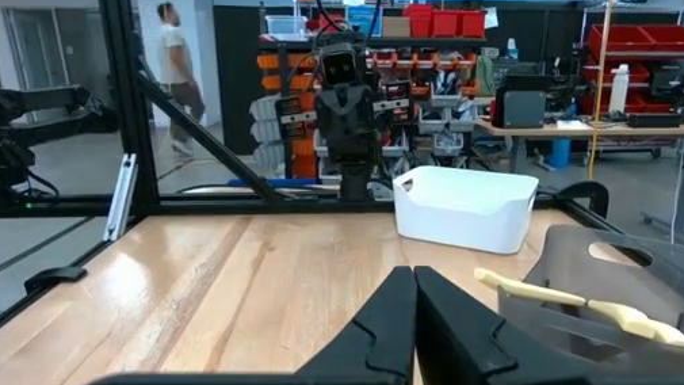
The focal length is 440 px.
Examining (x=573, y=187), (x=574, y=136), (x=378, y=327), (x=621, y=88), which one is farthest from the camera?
(x=621, y=88)

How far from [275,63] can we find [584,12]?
11.198 feet

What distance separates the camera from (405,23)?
2250 mm

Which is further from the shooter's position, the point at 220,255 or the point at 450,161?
the point at 450,161

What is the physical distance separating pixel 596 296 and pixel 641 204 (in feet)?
11.297

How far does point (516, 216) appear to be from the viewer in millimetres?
557

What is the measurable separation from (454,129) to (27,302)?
203.9cm

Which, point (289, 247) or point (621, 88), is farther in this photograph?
point (621, 88)

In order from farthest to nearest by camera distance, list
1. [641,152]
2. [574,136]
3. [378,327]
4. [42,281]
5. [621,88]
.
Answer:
[641,152], [621,88], [574,136], [42,281], [378,327]

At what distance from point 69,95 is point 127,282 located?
448 mm

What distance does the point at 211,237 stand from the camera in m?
0.671

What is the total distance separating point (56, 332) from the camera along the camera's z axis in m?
0.435

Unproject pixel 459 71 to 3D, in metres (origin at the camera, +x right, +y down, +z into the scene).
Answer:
(0.613, -0.626, 2.252)

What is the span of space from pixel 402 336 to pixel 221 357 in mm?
365

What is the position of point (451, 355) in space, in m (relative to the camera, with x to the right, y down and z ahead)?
(0.018, 0.027, 0.069)

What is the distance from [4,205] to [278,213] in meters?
0.466

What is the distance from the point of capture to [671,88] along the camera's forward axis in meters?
3.021

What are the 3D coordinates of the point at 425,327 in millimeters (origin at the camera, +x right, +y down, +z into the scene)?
(16, 26, 83)

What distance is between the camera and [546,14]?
14.163 ft

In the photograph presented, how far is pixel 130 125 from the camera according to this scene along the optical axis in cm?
72.6

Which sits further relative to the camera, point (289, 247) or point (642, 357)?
point (289, 247)

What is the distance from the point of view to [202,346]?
0.407m

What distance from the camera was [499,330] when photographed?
0.068 metres
